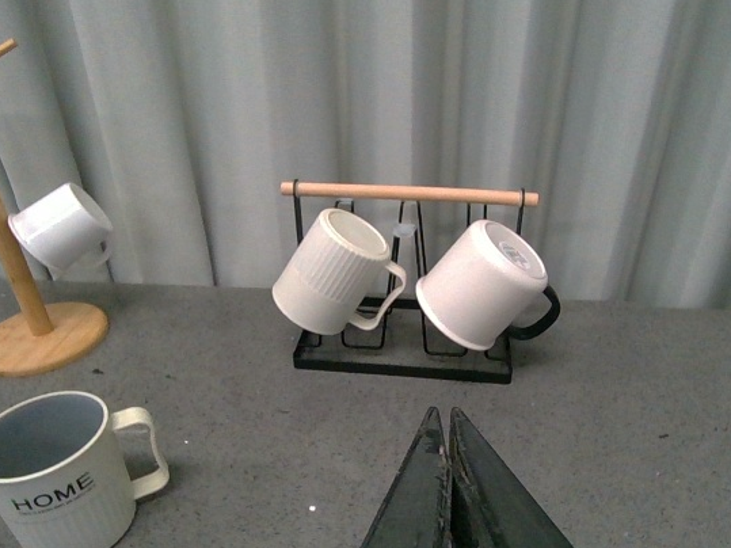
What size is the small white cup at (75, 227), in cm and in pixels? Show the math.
Actual size ≈ 8.3 cm
Opposite edges: (31, 253), (104, 211)
Size in the image = √((104 - 31)² + (253 - 211)²) = 84 px
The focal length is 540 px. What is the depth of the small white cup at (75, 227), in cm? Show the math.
Depth = focal length · actual size / size in the image = 540 · 8.3 / 84 = 53.4 cm
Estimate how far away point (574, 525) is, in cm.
40.0
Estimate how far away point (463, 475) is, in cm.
8.0
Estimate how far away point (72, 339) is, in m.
0.59
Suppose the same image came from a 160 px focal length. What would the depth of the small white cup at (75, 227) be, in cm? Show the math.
Depth = focal length · actual size / size in the image = 160 · 8.3 / 84 = 15.8 cm
